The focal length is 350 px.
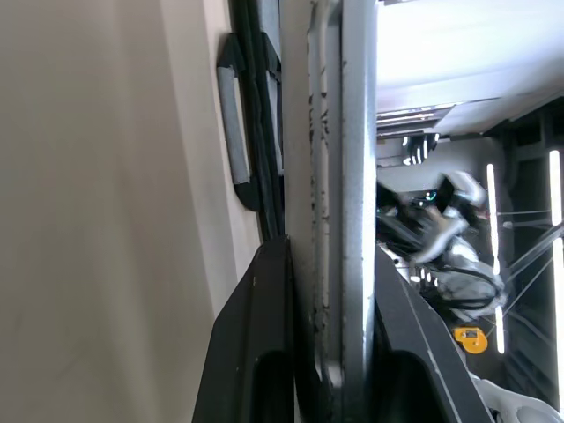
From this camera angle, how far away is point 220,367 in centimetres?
5.9

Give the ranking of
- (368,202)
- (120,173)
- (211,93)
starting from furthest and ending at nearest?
(211,93), (120,173), (368,202)

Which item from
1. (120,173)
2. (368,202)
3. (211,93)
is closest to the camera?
(368,202)

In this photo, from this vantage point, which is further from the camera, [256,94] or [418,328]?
[256,94]

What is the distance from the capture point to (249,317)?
6.3 cm

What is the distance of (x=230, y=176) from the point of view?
0.941 ft

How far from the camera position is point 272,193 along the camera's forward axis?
33.7cm

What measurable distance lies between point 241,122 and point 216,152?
0.07 metres

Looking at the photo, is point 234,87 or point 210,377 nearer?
point 210,377

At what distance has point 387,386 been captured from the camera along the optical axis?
6.0 cm

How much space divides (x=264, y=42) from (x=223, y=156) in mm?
132

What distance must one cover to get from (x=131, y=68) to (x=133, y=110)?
0.065 feet

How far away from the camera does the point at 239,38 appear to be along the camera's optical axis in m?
0.32

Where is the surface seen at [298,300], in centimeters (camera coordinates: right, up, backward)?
(0.4, -1.8, -7.0)

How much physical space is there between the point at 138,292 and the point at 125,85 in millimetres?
91

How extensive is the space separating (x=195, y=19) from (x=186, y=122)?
3.12 inches

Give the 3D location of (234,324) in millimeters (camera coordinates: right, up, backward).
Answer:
(-8, -21, -63)

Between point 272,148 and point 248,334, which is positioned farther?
point 272,148

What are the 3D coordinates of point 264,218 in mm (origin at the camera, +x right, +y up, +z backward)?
(-14, -9, -333)

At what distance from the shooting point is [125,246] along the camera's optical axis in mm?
143

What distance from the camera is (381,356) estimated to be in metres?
0.06

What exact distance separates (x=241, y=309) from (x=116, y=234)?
0.304 ft

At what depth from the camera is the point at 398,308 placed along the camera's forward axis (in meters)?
0.07
